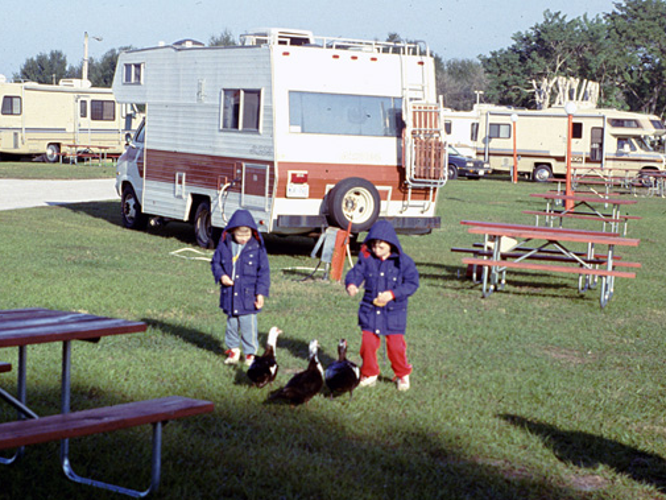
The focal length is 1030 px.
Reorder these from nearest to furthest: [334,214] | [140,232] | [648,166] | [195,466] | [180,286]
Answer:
[195,466]
[180,286]
[334,214]
[140,232]
[648,166]

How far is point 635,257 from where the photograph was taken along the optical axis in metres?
16.2

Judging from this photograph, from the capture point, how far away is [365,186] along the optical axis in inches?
555

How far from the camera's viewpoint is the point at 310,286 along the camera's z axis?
11.8 meters

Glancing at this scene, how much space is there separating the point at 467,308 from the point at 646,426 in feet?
14.6

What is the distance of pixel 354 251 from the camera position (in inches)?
625

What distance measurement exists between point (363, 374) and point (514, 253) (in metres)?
6.92

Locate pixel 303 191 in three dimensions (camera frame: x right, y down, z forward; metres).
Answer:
(-0.40, -0.79, 14.09)

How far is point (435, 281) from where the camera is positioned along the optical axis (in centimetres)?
1274

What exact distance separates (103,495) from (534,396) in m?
3.36

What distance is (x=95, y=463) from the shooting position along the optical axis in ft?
16.7

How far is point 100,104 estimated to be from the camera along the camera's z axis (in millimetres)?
37734

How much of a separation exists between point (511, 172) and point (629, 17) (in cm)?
3999

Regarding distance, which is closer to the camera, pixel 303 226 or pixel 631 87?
pixel 303 226

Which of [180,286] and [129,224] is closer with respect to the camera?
[180,286]

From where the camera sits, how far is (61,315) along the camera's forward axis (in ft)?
17.1

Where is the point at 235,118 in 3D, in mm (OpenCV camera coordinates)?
(-1367, -1846, 14447)

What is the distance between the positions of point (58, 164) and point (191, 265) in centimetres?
2514

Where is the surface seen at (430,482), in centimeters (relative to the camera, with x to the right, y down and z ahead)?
(49, 116, 513)

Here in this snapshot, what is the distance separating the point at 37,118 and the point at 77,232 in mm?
21534

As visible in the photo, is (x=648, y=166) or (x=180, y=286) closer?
(x=180, y=286)

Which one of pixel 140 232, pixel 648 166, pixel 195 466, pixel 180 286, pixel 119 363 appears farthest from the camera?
pixel 648 166

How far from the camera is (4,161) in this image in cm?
3803
